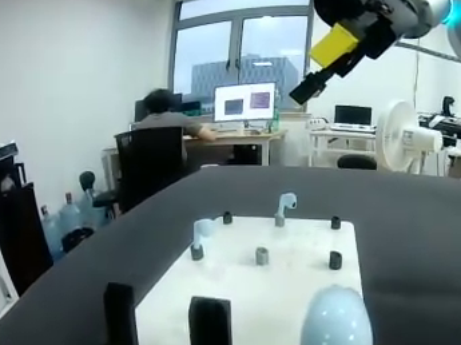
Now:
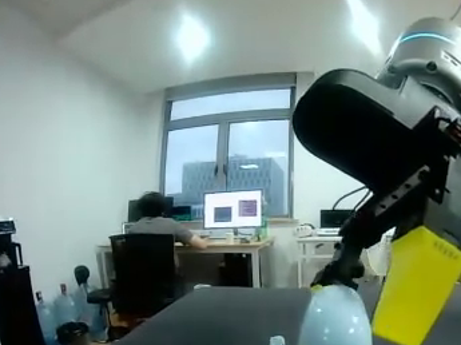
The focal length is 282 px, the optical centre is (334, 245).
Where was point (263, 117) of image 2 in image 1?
[281, 12]
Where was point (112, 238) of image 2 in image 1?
[118, 137]
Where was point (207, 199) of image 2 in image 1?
[218, 93]
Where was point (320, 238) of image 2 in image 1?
[333, 132]
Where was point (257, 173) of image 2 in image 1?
[270, 70]
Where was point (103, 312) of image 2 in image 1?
[109, 214]
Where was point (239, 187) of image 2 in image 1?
[252, 81]
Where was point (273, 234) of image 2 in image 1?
[285, 127]
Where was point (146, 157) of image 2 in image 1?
[153, 57]
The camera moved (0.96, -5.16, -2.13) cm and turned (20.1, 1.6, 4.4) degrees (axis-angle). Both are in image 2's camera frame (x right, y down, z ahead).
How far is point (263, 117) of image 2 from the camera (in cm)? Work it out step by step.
In image 1: (281, 12)
Lens distortion: too large to triangulate
Depth: about 281.4 cm
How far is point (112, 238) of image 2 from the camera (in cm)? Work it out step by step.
In image 1: (118, 137)
Lens distortion: too large to triangulate
Depth: about 125.7 cm
